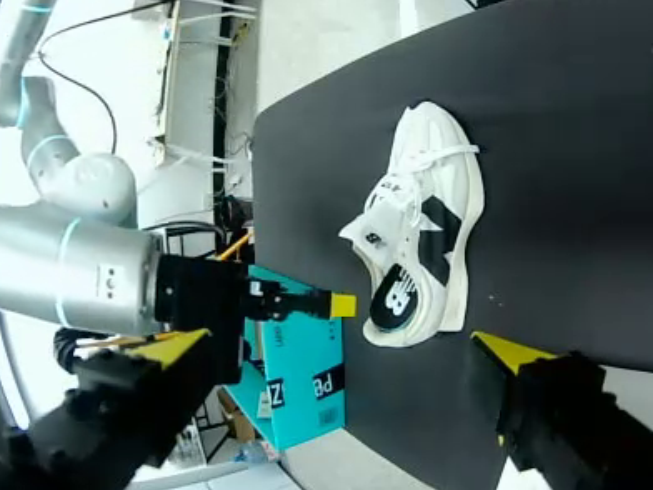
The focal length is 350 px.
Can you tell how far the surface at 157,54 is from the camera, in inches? 107.6 in
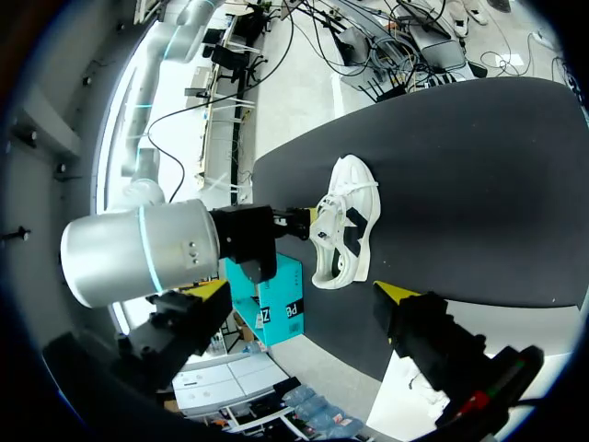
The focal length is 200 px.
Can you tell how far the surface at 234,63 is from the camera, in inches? 88.4 in
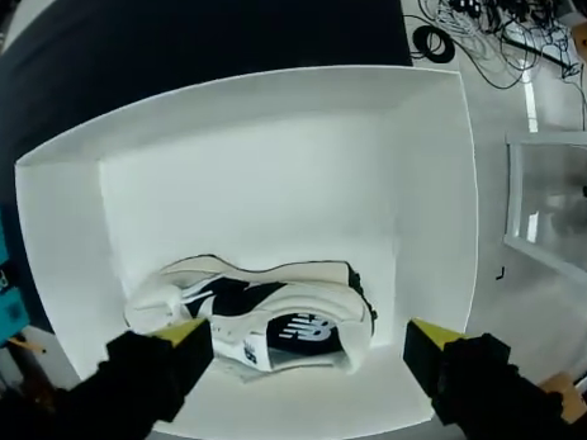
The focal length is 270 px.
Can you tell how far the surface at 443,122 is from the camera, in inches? 6.0 in
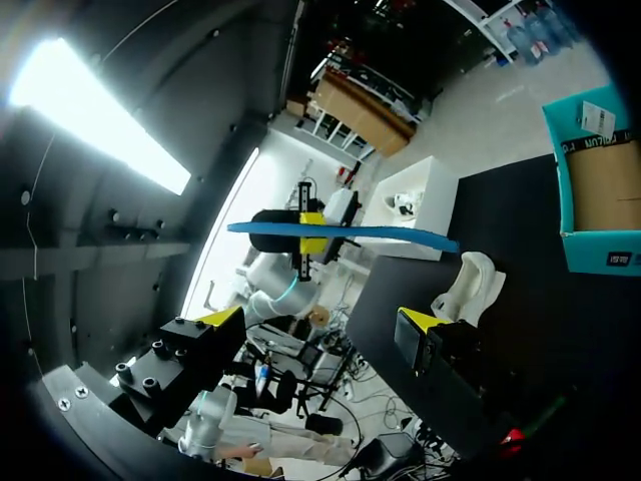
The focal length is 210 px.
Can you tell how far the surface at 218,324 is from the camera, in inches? 3.3 in
